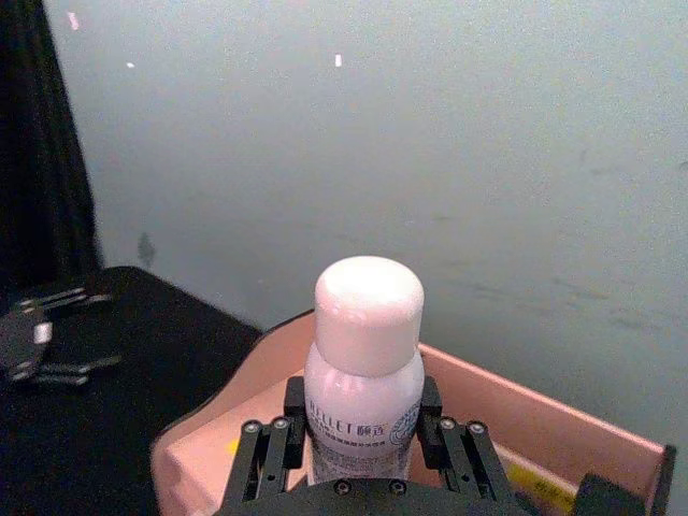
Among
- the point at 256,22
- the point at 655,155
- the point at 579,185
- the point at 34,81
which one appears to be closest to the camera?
the point at 655,155

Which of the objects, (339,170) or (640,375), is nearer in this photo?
(640,375)

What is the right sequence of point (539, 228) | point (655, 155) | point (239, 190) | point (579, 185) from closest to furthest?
1. point (655, 155)
2. point (579, 185)
3. point (539, 228)
4. point (239, 190)

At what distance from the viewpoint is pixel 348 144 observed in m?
0.44

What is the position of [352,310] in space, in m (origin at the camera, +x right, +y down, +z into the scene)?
(0.003, 0.014, 0.114)

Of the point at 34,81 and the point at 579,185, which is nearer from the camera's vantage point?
the point at 579,185

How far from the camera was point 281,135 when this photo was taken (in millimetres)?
504

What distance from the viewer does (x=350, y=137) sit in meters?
0.44

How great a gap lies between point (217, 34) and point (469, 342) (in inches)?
18.62

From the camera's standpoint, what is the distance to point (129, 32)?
0.65 meters

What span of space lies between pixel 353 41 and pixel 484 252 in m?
0.24

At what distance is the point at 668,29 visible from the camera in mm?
263

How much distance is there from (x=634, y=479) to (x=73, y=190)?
39.68 inches

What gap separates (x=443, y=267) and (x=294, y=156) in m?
0.22

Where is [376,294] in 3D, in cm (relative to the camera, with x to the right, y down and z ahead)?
(1.0, 1.0, 11.5)

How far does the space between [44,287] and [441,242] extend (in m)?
0.73

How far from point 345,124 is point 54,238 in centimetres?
75.2

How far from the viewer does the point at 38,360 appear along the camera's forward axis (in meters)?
0.33

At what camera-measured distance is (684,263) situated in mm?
290

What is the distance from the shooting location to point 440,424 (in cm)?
13.8

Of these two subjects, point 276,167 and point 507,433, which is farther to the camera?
point 276,167

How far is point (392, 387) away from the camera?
0.409 ft

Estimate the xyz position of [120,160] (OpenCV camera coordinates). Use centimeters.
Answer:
(-41.3, -18.3, 78.7)
